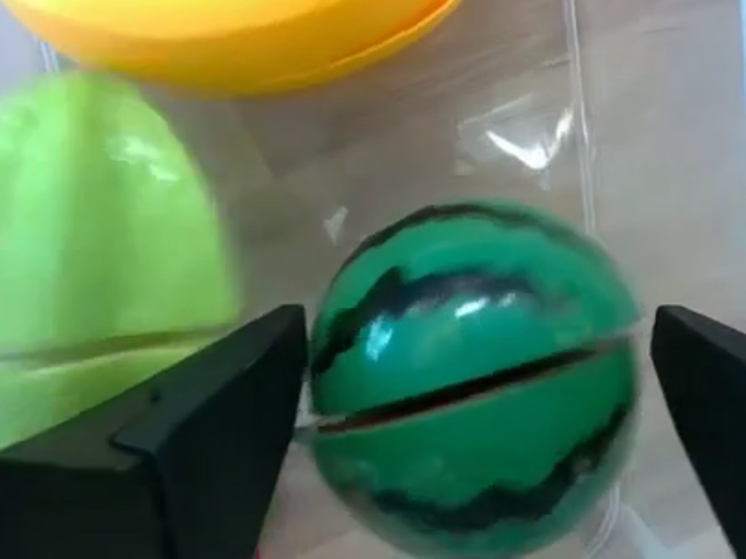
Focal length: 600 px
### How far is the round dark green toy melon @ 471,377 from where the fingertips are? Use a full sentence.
From the end effector fingertips to the round dark green toy melon @ 471,377 it is 0.027 meters.

